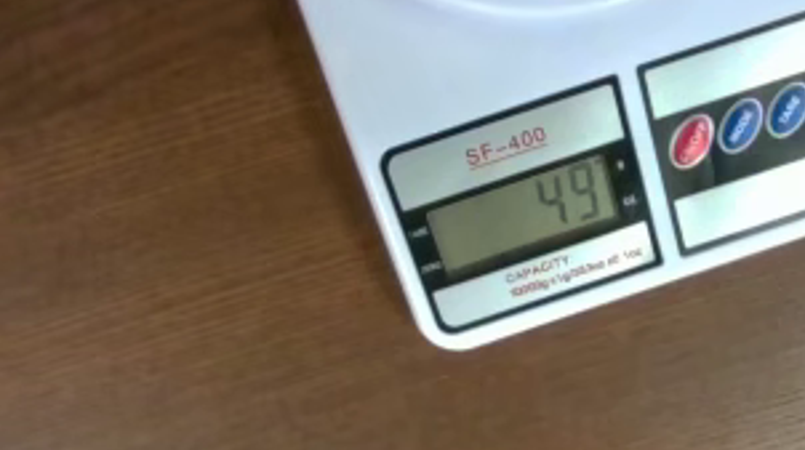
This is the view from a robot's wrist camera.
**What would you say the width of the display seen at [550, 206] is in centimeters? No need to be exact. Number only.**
2

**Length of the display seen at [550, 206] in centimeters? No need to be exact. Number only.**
5

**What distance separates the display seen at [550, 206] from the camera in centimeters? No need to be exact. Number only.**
24

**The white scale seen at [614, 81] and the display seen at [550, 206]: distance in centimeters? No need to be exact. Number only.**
4

